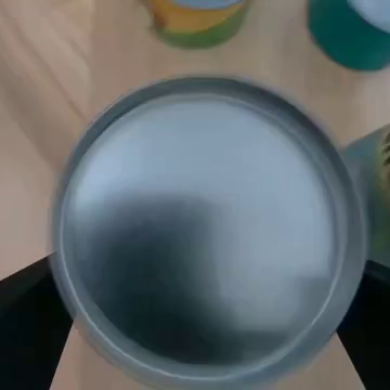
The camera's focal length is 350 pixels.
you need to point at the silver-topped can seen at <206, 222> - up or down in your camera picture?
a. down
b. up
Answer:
b
